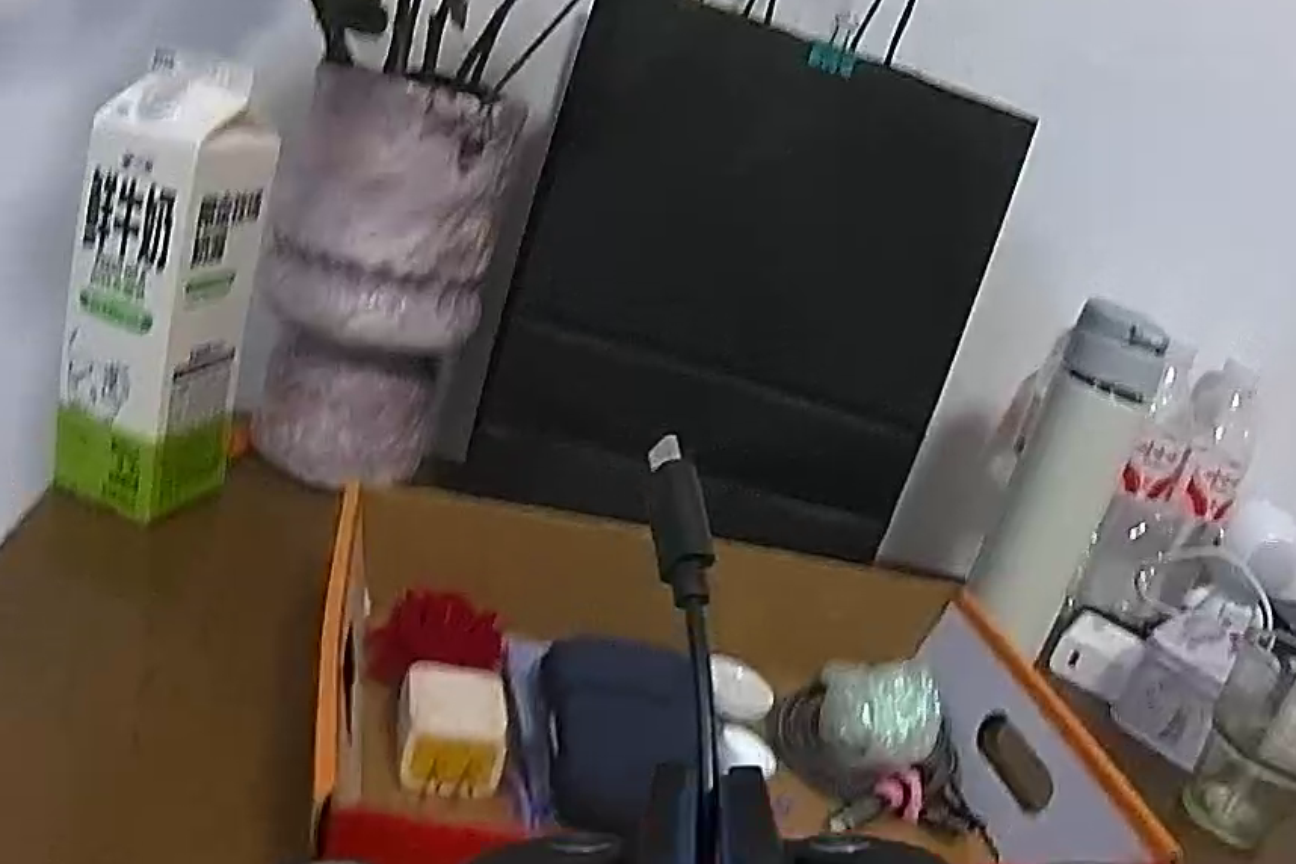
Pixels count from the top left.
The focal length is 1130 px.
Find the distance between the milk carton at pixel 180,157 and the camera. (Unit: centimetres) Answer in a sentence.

Along the camera's viewing axis, the milk carton at pixel 180,157 is 45.8 cm out.

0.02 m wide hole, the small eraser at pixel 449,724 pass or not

no

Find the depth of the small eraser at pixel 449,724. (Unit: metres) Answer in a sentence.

From the viewpoint of this photo, the small eraser at pixel 449,724 is 0.418 m away.

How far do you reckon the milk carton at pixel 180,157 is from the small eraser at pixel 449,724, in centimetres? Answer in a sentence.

A straight line from the milk carton at pixel 180,157 to the small eraser at pixel 449,724 would be 28.5 cm long.

